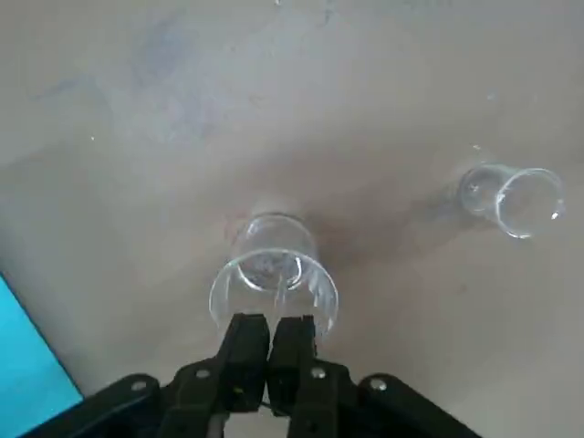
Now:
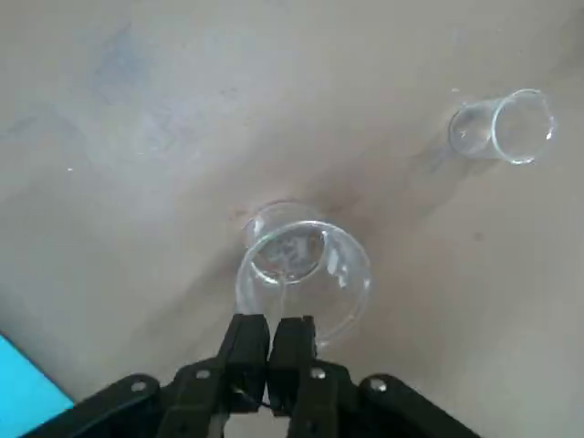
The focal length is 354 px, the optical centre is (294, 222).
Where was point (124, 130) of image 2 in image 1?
[150, 113]
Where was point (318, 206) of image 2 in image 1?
[315, 226]
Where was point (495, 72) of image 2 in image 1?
[519, 139]
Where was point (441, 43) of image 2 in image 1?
[473, 99]
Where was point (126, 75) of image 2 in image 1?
[163, 63]
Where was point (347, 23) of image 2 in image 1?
[384, 59]
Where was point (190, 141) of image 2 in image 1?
[208, 138]
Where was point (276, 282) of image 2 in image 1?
[257, 286]
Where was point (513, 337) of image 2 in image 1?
[473, 393]
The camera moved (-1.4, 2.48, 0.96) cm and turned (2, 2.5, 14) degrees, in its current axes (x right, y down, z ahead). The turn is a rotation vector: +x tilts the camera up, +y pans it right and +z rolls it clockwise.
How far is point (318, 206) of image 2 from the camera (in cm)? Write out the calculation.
Same point in image 1: (315, 226)
Lens distortion: small
Without the rotation = (315, 226) rotated by (-2, -2.5, -14) degrees = (302, 235)
Shift in y = 235 - 206 = 29 px
Pixels from centre = 235 - 222 = 13 px
Depth = (focal length × move down - pixels from centre × move ahead) / shift = (354 × 2.48 - 13 × 0.96) / 29 = (877.92 - 12.48) / 29 = 865.44 / 29 = 29.8 cm
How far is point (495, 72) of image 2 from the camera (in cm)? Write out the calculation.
Same point in image 1: (519, 139)
Lens distortion: small
Without the rotation = (519, 139) rotated by (-2, -2.5, -14) degrees = (472, 106)
Shift in y = 106 - 72 = 34 px
Pixels from centre = 106 - 222 = -116 px
Depth = (focal length × move down - pixels from centre × move ahead) / shift = (354 × 2.48 - (-116) × 0.96) / 34 = (877.92 - (-111.36)) / 34 = 989.28 / 34 = 29.1 cm
